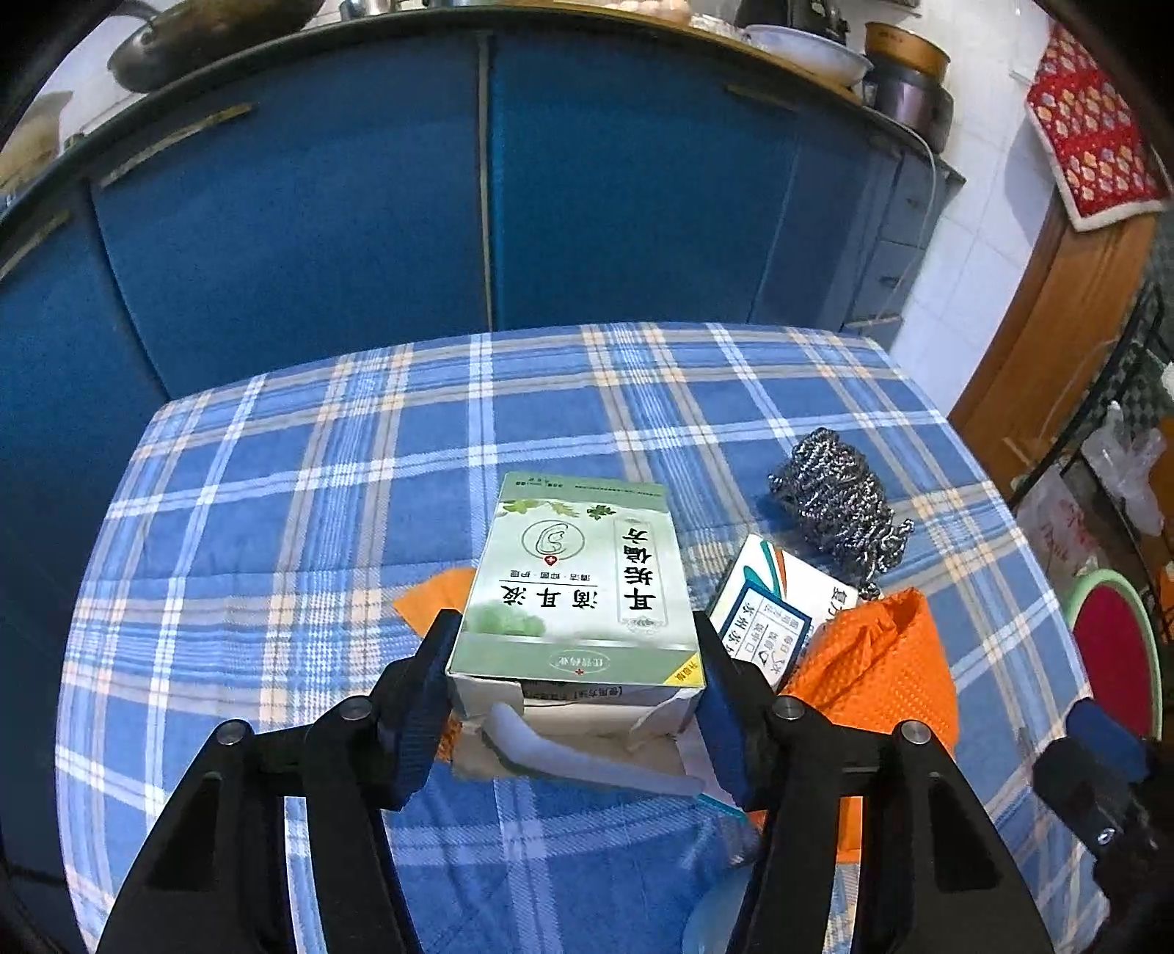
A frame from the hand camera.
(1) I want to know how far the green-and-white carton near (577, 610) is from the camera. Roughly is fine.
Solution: 0.10m
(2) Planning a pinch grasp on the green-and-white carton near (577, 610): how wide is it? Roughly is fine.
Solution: 0.05m
